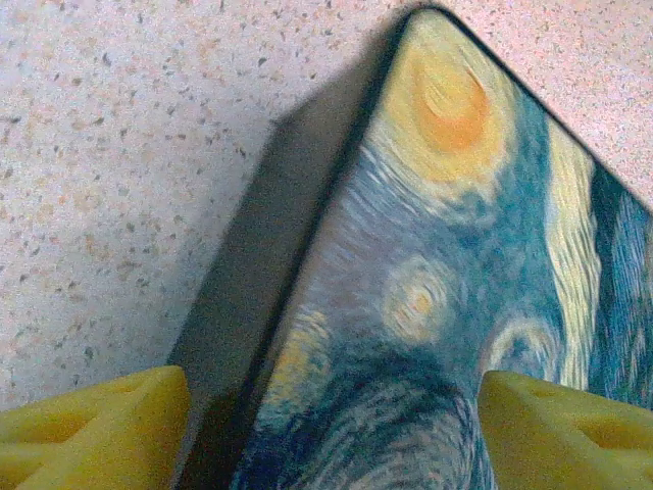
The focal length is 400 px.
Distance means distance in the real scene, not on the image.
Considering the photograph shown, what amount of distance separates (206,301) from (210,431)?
59 mm

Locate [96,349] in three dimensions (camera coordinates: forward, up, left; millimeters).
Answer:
(136, -36, 80)

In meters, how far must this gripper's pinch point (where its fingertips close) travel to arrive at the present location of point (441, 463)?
0.033

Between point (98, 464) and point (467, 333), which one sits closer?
point (98, 464)

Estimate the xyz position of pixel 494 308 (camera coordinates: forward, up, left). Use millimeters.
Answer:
(106, -17, -45)

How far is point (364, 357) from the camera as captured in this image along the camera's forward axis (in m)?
0.087

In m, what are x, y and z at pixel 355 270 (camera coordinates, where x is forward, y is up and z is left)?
(0.086, -0.006, -0.006)

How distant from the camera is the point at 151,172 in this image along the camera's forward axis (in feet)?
0.475

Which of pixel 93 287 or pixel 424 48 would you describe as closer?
pixel 424 48

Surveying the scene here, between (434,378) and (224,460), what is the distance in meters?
0.051

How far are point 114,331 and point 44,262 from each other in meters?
0.032

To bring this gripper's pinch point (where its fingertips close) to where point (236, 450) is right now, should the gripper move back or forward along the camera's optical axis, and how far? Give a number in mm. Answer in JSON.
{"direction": "back", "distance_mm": 19}

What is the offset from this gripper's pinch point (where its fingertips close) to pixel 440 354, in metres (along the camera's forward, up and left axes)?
(0.004, 0.007, -0.027)

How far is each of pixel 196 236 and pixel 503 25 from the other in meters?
0.218

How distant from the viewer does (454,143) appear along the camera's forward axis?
10.0 cm

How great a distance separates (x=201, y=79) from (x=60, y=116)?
0.051 m

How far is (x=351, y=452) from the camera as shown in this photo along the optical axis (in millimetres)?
85

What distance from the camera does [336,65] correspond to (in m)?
0.182

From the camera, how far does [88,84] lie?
136mm

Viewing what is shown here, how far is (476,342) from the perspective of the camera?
0.336 ft

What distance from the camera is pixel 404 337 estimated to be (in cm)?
9.2

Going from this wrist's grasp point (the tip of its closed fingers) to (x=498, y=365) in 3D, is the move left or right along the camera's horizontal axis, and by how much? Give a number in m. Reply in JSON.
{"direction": "right", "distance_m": 0.045}

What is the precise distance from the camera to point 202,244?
0.153 m

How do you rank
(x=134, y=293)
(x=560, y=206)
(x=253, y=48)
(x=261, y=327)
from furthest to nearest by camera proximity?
(x=253, y=48), (x=134, y=293), (x=560, y=206), (x=261, y=327)

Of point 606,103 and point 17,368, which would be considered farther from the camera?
point 606,103

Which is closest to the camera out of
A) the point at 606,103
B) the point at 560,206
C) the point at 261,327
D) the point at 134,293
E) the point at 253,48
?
the point at 261,327
